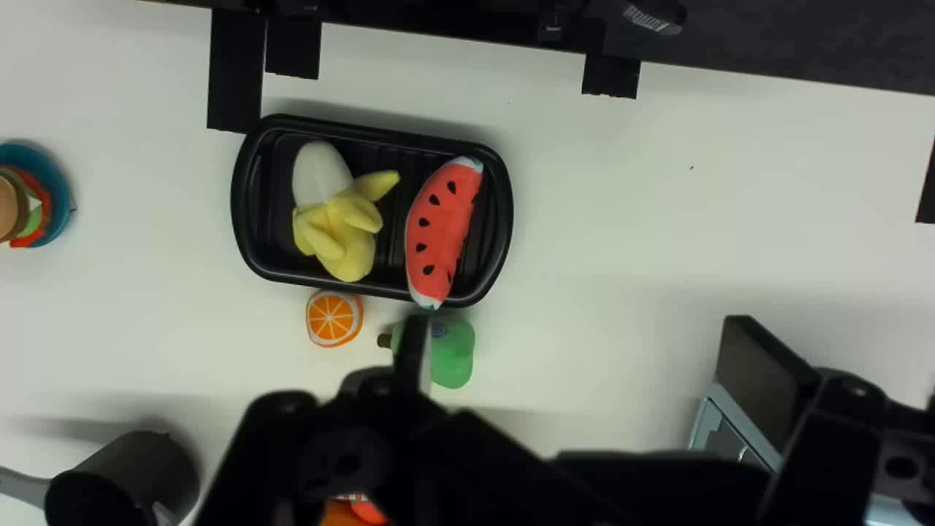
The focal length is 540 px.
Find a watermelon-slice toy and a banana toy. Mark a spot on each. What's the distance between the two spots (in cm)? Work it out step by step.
Watermelon-slice toy: pixel (441, 230), depth: about 46.6 cm
Banana toy: pixel (340, 219), depth: about 46.6 cm
Offset across the image: about 8.9 cm
Depth offset = 46.6 - 46.6 = 0.0 cm
Distance = sqrt(offset across the image^2 + depth offset^2) = sqrt(8.9^2 + 0.0^2) = 8.9 cm
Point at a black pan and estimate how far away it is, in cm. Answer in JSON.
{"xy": [380, 139], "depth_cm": 47.5}
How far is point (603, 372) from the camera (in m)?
0.545
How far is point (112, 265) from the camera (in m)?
0.536
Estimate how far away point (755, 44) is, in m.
1.185
